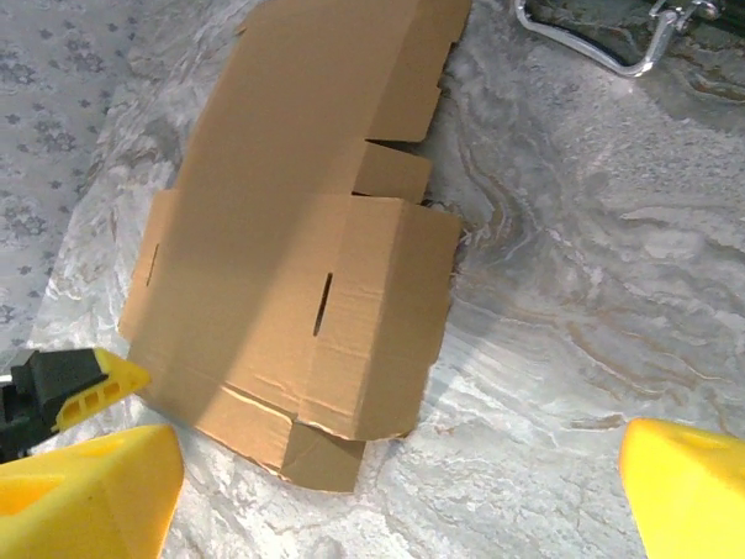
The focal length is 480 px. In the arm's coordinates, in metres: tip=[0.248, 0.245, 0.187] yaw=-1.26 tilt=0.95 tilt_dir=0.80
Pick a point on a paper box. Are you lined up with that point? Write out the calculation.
Paper box: at (296, 251)
Spot straight below the gripper: (598, 441)
Gap right in the picture: about -0.160 m
Gap up in the picture: about 0.121 m
Picture right, in the arm's axes = (cos(yaw), sin(yaw)) = (cos(-1.26), sin(-1.26)) = (0.306, -0.952)
Picture up, in the arm's axes = (-sin(yaw), cos(yaw)) = (0.952, 0.306)
Move = gap right * picture right + gap up * picture up = -0.160 * (0.306, -0.952) + 0.121 * (0.952, 0.306) = (0.066, 0.189) m
New position = tip + move = (0.248, 0.245) + (0.066, 0.189) = (0.314, 0.434) m
Distance to move = sqrt(0.066^2 + 0.189^2) = 0.200 m
Lined up (within 0.02 m)? 0.200 >= 0.02, so no
